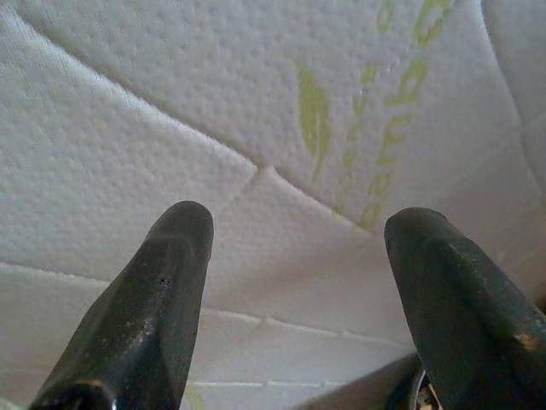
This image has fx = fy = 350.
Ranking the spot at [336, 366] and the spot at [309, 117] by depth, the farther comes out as the spot at [336, 366].
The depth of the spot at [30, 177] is 14 cm.
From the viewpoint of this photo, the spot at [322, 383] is 49 cm away.
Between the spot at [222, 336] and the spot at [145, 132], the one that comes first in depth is the spot at [145, 132].
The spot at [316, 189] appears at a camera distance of 19 cm.
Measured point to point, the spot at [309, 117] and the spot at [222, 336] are 21 cm apart.
